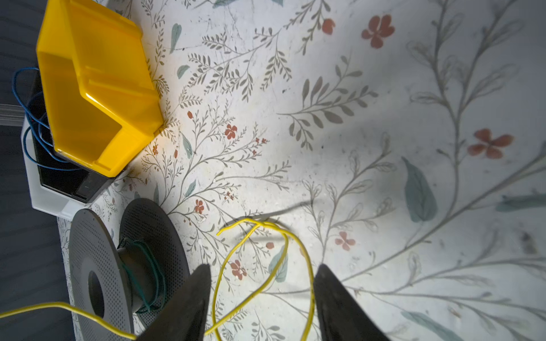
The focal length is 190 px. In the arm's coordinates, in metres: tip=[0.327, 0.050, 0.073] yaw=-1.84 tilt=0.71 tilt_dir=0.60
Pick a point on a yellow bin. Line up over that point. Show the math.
Yellow bin: pixel (101, 97)
Where the gripper would land: (306, 233)
Offset right in the image ~ -0.179 m
Offset up in the image ~ 0.109 m
Image right, in the arm's axes = (cos(yaw), sin(yaw)) = (cos(-1.84), sin(-1.84)) = (-0.266, -0.964)
Image up, in the arm's axes = (-sin(yaw), cos(yaw)) = (0.964, -0.266)
Move = offset right * image right + offset up * image up = -0.179 * (-0.266, -0.964) + 0.109 * (0.964, -0.266) = (0.153, 0.144) m
Target = tip + move = (0.327, 0.050) + (0.153, 0.144) = (0.480, 0.194) m
Distance to move = sqrt(0.153**2 + 0.144**2) = 0.210 m
Lined up before moving (within 0.02 m)? 0.210 >= 0.02, so no
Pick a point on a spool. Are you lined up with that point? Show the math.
Spool: pixel (107, 295)
Where the gripper would land: (306, 233)
Offset right in the image ~ -0.198 m
Offset up in the image ~ -0.083 m
Image right, in the arm's axes = (cos(yaw), sin(yaw)) = (cos(-1.84), sin(-1.84)) = (-0.266, -0.964)
Image up, in the arm's axes = (-sin(yaw), cos(yaw)) = (0.964, -0.266)
Move = offset right * image right + offset up * image up = -0.198 * (-0.266, -0.964) + (-0.083) * (0.964, -0.266) = (-0.027, 0.213) m
Target = tip + move = (0.327, 0.050) + (-0.027, 0.213) = (0.300, 0.263) m
Distance to move = sqrt((-0.027)**2 + 0.213**2) = 0.215 m
Lined up (within 0.02 m)? 0.215 >= 0.02, so no
